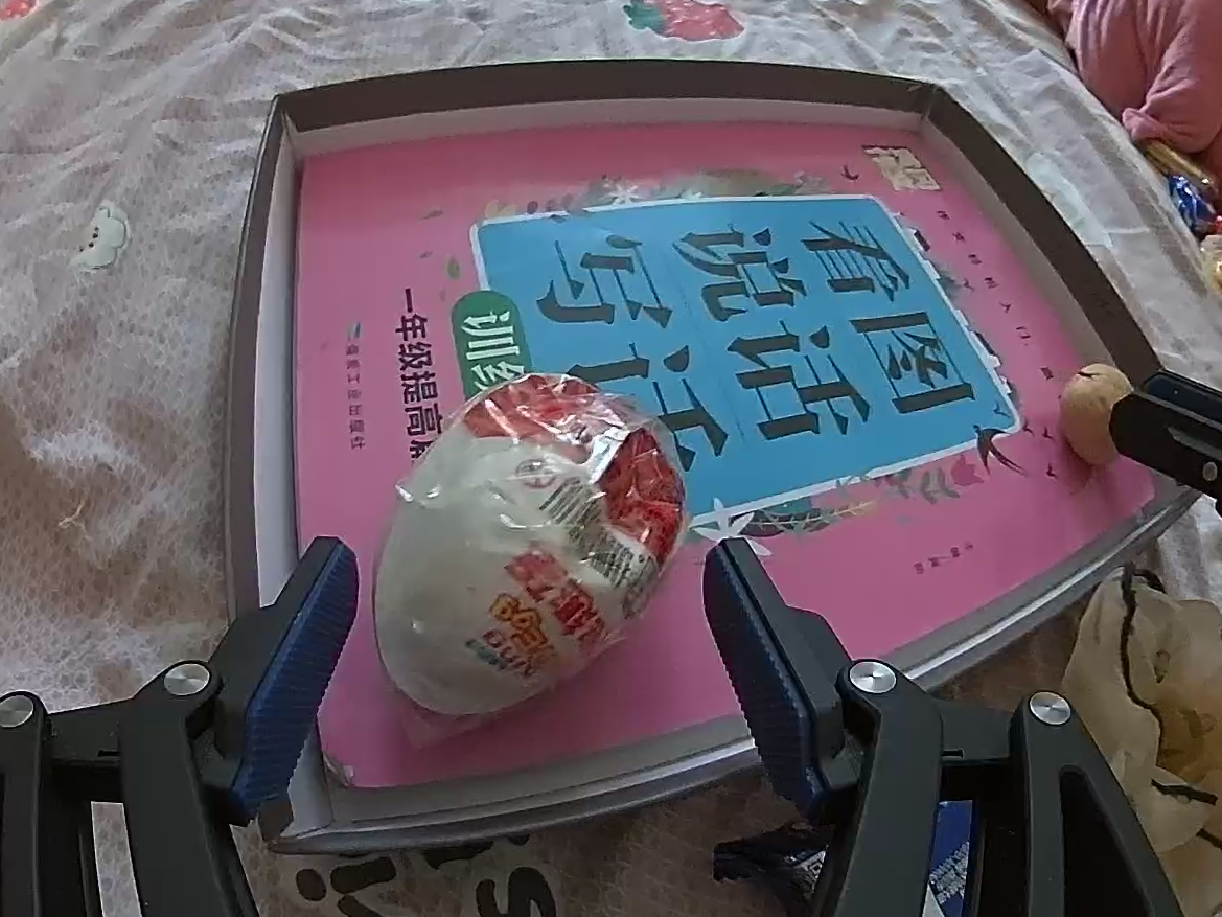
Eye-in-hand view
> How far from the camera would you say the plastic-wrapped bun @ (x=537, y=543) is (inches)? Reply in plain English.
Depth: 3.9 inches.
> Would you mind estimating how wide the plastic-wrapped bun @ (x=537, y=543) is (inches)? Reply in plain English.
Maybe 1.8 inches.
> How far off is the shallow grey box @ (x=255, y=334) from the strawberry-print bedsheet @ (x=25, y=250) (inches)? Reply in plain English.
Approximately 4.9 inches.
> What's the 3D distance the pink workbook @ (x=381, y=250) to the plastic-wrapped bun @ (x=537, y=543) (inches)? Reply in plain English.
5.2 inches
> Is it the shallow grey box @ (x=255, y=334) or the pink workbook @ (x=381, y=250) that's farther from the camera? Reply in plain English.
The pink workbook is deeper.
